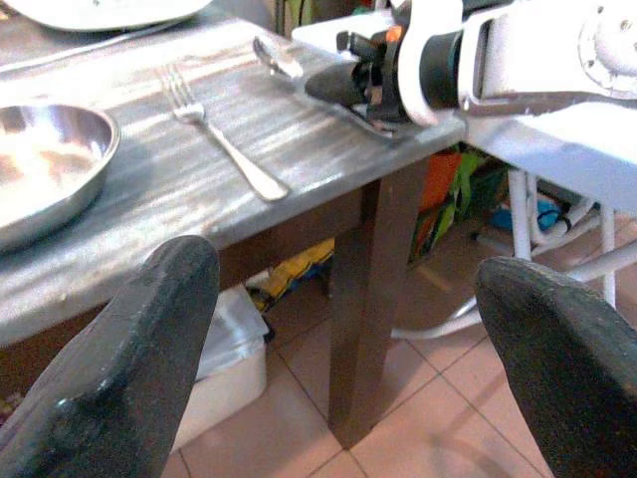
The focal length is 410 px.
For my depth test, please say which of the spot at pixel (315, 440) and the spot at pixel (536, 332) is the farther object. The spot at pixel (315, 440)
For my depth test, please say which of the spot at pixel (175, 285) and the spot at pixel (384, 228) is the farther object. The spot at pixel (384, 228)
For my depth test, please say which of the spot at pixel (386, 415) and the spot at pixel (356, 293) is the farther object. The spot at pixel (386, 415)
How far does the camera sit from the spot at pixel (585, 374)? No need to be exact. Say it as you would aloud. Sixty-three millimetres
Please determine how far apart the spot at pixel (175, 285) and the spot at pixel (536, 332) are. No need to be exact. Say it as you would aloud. Sixty-eight millimetres
